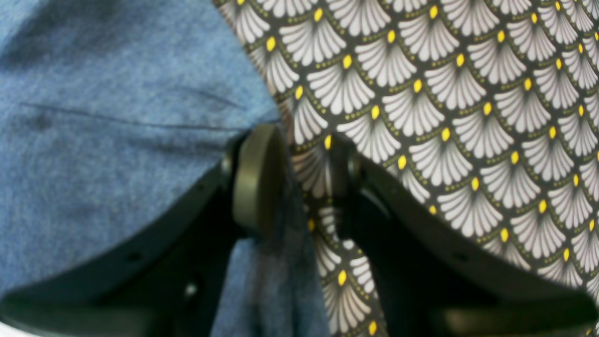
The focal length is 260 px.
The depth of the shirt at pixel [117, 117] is 110 mm.
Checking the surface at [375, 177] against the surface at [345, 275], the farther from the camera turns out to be the surface at [345, 275].
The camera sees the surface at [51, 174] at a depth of 108 mm.
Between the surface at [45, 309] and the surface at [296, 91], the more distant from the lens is the surface at [296, 91].
